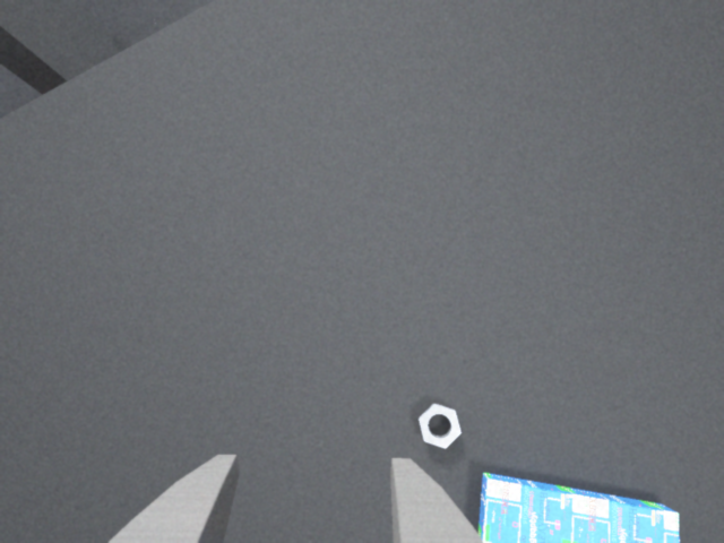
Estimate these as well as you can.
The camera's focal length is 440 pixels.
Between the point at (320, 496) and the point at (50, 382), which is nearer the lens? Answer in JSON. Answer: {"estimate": "point at (320, 496)"}
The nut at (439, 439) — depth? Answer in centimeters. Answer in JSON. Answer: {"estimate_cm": 38.1}
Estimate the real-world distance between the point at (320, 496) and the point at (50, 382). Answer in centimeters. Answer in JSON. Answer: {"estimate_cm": 30.7}
